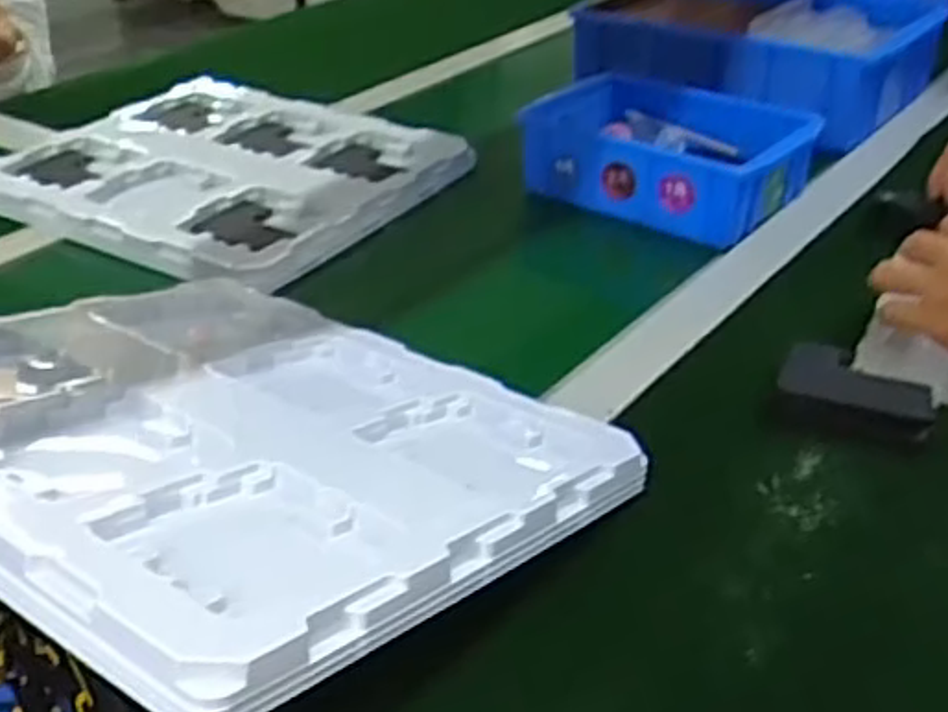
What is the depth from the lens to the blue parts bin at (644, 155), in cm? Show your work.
Edge pixels: (519, 116), (808, 180)
Physical size parallel to the image plane ≈ 24.7 cm
Apparent size = √((808 - 519)² + (180 - 116)²) = 296 px
Focal length ≈ 1050 px
Depth = focal length · physical size / apparent size = 1050 · 24.7 / 296 = 87.6 cm
